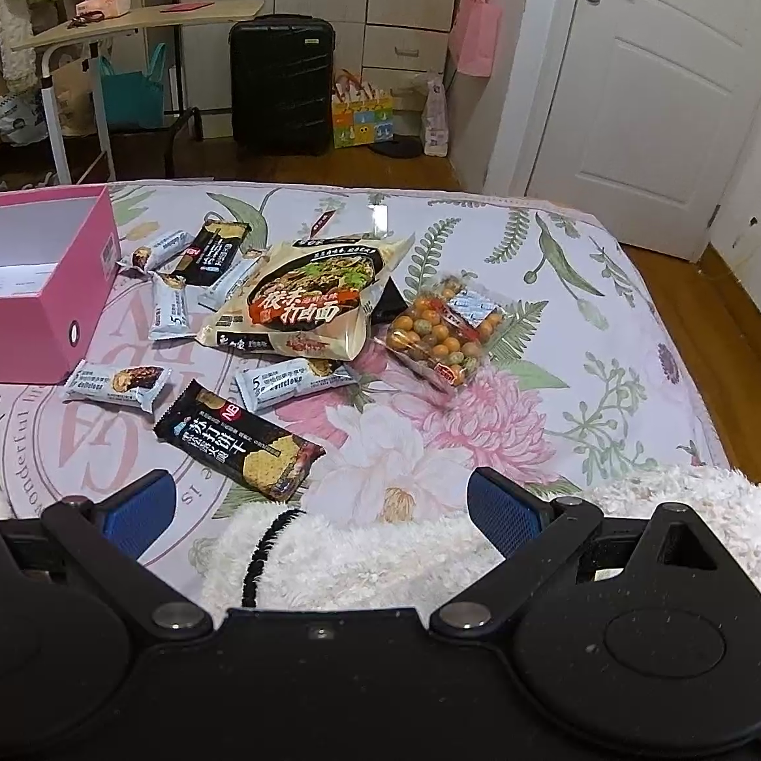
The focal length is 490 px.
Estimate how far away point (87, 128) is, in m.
1.436
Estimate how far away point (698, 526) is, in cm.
7.0
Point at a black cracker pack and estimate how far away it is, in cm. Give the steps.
Position in the image: (239, 438)
Opposite edges: (221, 474), (252, 414)
Size in the image = √((252 − 221)² + (474 − 414)²) = 68 px
Actual size ≈ 5.5 cm
Distance from the camera = focal length × actual size / size in the image = 490 × 5.5 / 68 = 39.6 cm
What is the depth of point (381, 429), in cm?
40.5
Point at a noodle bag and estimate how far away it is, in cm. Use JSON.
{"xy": [308, 305], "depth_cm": 41.3}
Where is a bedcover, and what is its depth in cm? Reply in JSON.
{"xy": [556, 435], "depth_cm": 40.0}
